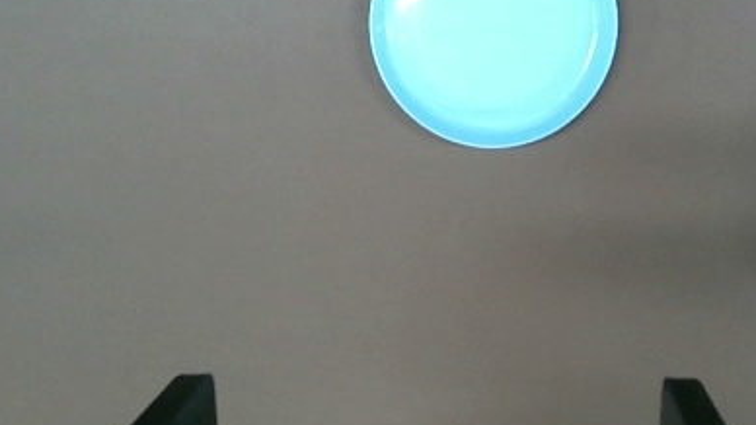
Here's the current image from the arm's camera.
### What is the Euclidean distance from the gripper fingertips to the light-blue plate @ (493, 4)?
17.4 inches

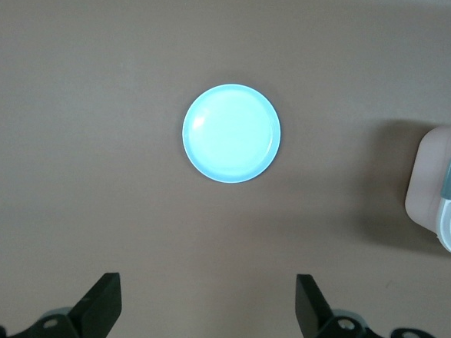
### What is the Euclidean distance from the gripper fingertips to the light-blue plate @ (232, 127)?
17.4 inches

